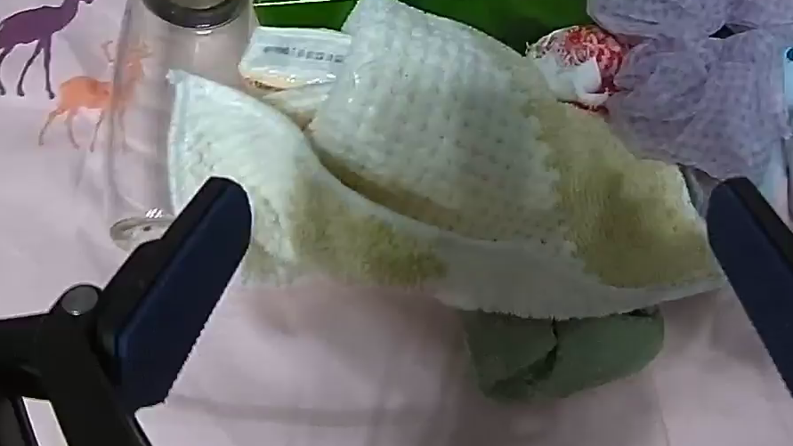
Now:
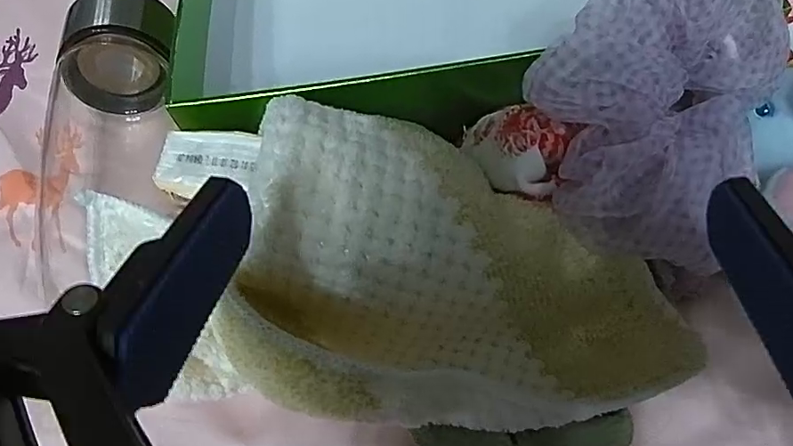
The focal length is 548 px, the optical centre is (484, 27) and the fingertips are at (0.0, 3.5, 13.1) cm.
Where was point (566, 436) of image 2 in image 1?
[603, 333]
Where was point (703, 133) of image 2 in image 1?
[741, 59]
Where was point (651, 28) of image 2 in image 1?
out of view
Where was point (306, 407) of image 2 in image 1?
[373, 277]
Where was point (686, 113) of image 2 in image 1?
[727, 40]
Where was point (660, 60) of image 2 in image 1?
out of view
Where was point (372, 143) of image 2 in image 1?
[453, 39]
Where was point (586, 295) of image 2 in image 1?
[630, 198]
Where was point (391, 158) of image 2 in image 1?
[469, 52]
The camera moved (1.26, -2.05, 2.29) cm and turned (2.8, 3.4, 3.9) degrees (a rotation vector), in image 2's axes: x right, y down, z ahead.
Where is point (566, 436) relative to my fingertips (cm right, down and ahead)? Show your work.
Match in image 1: (603, 333)
Lens distortion: too large to triangulate
Estimated depth ≈ 13.6 cm
Right of the camera ≈ 2.6 cm
Down from the camera ≈ 12.9 cm
From the fingertips = (right, down, depth) − fingertips = (2.6, 12.9, 13.6) − (0.0, 3.5, 13.1) = (2.6, 9.4, 0.5) cm
Between the fingers? no
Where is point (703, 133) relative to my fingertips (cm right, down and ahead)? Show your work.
Match in image 1: (741, 59)
Lens distortion: too large to triangulate
Estimated depth ≈ 16.8 cm
Right of the camera ≈ 7.2 cm
Down from the camera ≈ 3.5 cm
From the fingertips = (right, down, depth) − fingertips = (7.2, 3.5, 16.8) − (0.0, 3.5, 13.1) = (7.2, 0.0, 3.7) cm
Between the fingers? no
